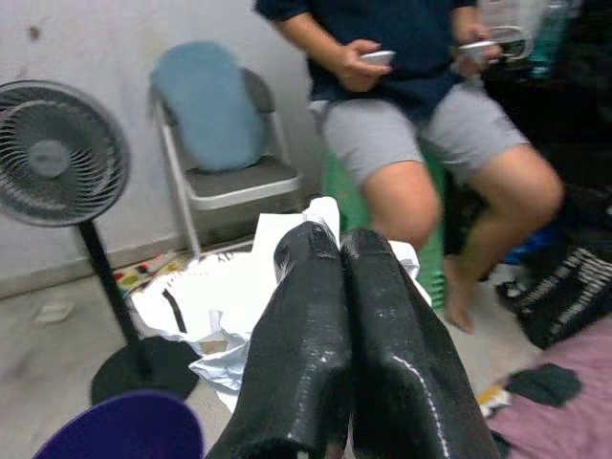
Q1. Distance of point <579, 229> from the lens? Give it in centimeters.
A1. ~99.9 centimeters.

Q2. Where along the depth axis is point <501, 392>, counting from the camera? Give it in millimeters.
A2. ~535 millimeters.

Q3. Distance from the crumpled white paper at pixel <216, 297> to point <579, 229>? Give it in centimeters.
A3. ~114.5 centimeters.

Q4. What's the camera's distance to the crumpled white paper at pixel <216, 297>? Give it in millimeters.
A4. ~118 millimeters.

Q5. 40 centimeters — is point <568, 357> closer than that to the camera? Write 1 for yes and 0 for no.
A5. 0

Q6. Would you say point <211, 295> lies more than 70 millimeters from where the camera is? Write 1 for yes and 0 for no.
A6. 1

